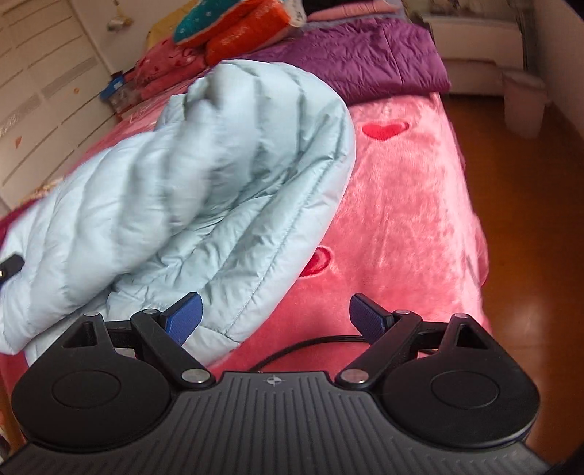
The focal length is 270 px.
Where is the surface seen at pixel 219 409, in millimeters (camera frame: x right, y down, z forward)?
(-14, 38, 50)

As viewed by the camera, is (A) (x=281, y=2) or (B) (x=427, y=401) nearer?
(B) (x=427, y=401)

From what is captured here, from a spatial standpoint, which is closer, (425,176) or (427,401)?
(427,401)

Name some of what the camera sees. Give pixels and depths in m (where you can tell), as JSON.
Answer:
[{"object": "purple jacket", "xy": [365, 59], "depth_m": 0.341}, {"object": "wooden floor", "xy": [529, 219]}, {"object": "bin", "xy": [524, 102]}]

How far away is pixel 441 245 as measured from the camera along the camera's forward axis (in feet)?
0.58

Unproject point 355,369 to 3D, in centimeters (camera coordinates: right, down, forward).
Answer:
(1.9, 3.4, 6.2)

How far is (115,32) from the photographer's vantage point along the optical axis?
5.243 ft

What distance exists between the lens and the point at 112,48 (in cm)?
175.1

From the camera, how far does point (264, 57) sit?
0.50 meters

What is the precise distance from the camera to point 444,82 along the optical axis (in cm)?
30.7

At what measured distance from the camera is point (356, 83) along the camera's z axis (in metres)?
0.33

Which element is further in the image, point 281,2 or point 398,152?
point 281,2

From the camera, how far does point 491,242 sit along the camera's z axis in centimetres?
65.7

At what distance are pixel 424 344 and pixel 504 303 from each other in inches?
29.25

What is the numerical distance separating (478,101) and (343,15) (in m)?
0.87

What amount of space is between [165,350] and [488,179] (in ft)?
3.65

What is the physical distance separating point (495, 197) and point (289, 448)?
3.418ft

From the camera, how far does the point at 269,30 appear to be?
96.3 cm
